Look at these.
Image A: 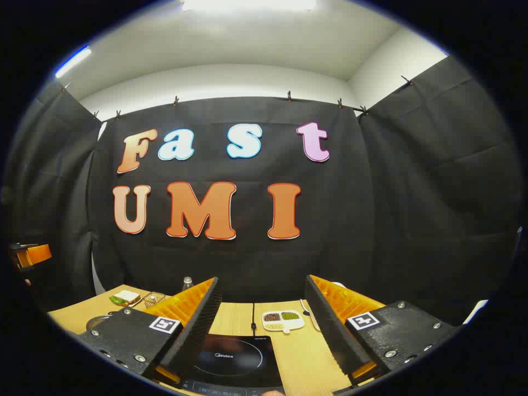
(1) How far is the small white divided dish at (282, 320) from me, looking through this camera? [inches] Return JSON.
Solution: {"result_in": 21.3}
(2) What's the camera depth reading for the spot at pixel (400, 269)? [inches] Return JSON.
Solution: {"result_in": 26.0}
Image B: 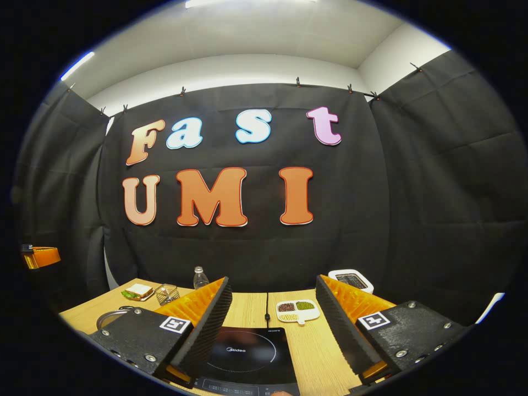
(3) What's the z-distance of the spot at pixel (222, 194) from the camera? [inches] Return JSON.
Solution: {"result_in": 33.7}
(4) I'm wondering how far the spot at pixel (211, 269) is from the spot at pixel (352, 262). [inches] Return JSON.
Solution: {"result_in": 30.1}
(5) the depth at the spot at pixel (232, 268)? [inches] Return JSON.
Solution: {"result_in": 32.5}
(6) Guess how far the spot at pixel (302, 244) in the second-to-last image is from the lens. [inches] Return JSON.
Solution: {"result_in": 34.3}
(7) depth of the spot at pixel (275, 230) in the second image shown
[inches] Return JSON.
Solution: {"result_in": 33.2}
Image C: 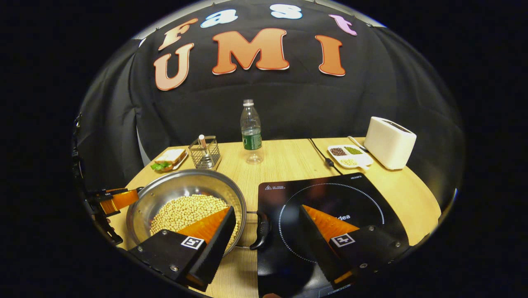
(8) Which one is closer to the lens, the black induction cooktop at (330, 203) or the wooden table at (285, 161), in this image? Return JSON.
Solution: {"result": "black induction cooktop"}
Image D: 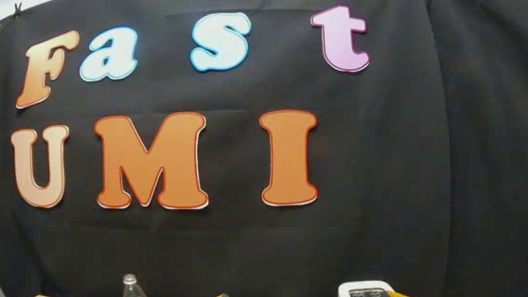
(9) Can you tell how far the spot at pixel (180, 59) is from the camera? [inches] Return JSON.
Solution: {"result_in": 37.0}
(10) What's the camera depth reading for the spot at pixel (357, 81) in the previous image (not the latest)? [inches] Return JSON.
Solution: {"result_in": 19.9}
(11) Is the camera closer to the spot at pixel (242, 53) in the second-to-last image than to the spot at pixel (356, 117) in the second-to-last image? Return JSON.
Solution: {"result": true}
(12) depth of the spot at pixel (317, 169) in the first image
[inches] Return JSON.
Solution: {"result_in": 37.6}
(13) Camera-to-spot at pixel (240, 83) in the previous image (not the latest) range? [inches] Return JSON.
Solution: {"result_in": 21.3}
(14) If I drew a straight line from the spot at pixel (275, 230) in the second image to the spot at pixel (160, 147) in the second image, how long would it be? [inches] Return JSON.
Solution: {"result_in": 33.4}
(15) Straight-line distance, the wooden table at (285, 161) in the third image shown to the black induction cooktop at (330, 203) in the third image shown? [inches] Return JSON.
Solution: {"result_in": 10.4}
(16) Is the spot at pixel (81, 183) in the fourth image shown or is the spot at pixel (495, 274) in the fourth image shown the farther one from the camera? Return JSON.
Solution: {"result": "spot at pixel (81, 183) in the fourth image shown"}
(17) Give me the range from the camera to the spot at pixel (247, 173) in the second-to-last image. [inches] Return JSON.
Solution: {"result_in": 16.9}
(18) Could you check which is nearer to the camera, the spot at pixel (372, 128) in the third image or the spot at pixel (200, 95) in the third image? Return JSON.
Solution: {"result": "spot at pixel (372, 128) in the third image"}
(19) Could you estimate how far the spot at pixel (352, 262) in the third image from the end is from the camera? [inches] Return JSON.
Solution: {"result_in": 32.1}
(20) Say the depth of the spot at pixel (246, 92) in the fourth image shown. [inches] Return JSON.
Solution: {"result_in": 36.6}
